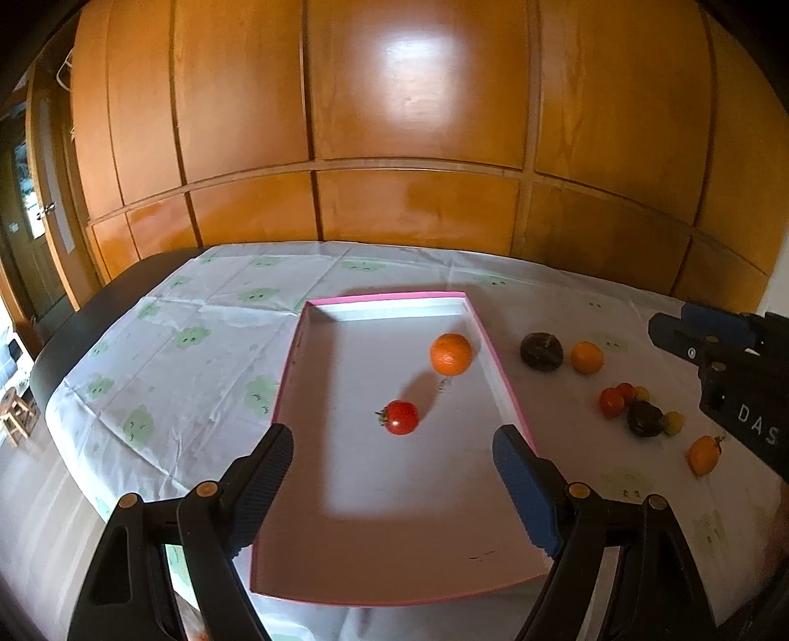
Input: Could a parallel gripper set to 2 inches close around the small red tomato near (402, 416)?
Output: yep
Input: Need to know the nearer one: the round orange near (450, 354) or the small red tomato near (402, 416).
Output: small red tomato
Input: Where along the depth axis is the shallow pink-rimmed white cardboard tray near (291, 374), counting from the camera? Measure in inches. Number only.
Output: 10.3
Input: How far from the round orange near (450, 354) is the small red tomato near (402, 416)? Measure in inches. Number only.
Output: 2.9
